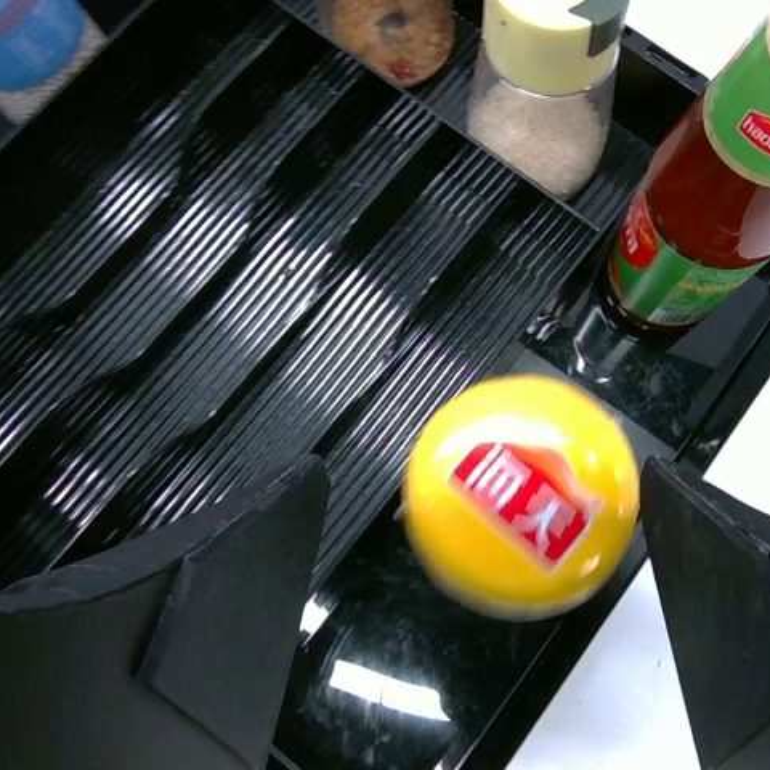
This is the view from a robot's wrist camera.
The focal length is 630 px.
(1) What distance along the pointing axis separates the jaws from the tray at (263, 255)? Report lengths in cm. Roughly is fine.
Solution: 14
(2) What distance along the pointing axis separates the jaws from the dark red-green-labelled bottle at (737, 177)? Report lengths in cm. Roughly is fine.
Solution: 7
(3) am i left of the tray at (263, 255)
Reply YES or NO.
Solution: NO
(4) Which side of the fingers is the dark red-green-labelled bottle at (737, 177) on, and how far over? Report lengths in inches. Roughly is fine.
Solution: right 3
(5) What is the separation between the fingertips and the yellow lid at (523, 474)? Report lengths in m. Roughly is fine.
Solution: 0.07
